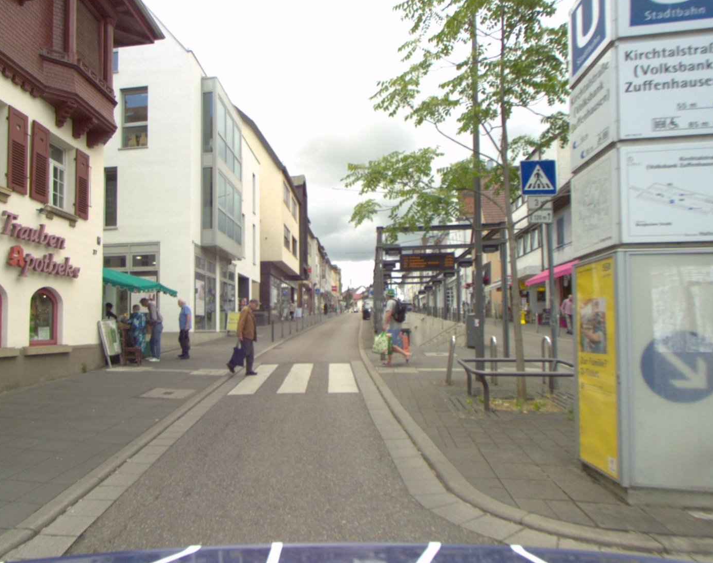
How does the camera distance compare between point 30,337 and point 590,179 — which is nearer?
point 590,179

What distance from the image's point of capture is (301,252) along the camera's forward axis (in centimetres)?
4074

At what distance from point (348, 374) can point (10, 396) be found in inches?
254

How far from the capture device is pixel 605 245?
12.2 feet

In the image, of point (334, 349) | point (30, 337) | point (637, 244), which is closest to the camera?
point (637, 244)

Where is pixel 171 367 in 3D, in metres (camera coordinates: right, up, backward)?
(-5.02, -2.29, -11.74)

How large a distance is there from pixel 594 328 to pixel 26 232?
356 inches

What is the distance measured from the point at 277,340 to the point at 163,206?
24.9 feet

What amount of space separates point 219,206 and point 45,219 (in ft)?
32.3

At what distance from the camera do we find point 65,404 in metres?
7.02

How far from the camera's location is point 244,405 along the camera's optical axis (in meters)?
7.57

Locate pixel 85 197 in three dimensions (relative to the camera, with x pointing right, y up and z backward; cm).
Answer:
(-618, 191, -979)

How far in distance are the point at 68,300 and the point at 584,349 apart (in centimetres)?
947

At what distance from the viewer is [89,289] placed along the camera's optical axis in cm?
993

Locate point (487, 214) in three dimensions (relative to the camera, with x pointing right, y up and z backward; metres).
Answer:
(10.79, 5.70, -43.74)

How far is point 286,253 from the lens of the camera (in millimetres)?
37507

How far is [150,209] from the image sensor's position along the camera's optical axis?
1658 cm

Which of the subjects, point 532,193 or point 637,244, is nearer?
point 637,244

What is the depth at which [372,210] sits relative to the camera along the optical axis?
9.53 metres

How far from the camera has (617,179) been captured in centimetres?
369

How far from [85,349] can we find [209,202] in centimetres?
1019

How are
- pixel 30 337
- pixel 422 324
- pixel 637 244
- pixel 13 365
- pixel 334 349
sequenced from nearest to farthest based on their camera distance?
pixel 637 244 → pixel 13 365 → pixel 30 337 → pixel 334 349 → pixel 422 324

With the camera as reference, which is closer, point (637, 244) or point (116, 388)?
point (637, 244)
